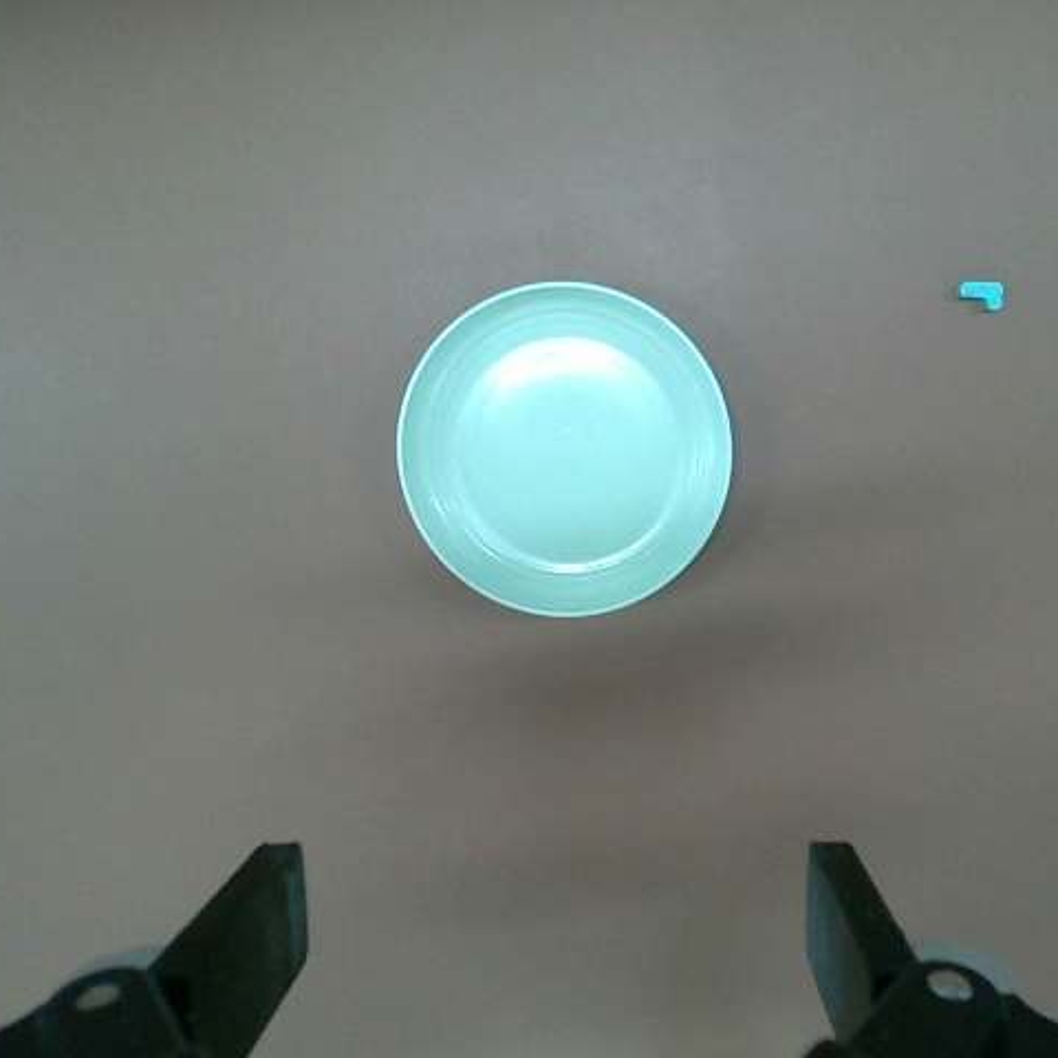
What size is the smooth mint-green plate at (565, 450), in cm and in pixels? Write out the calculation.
Physical size ≈ 19.7 cm
Edges: (564, 283), (564, 616)
Apparent size = 616 − 283 = 333 px
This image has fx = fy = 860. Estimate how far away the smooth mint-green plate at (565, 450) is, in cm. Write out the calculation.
Distance = focal length × physical size / apparent size = 860 × 19.7 / 333 = 50.9 cm
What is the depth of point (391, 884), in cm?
58.5
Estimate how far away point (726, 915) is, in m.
0.585
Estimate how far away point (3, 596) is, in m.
0.550
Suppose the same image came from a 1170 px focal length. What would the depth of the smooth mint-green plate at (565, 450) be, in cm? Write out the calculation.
Distance = focal length × physical size / apparent size = 1170 × 19.7 / 333 = 69.2 cm
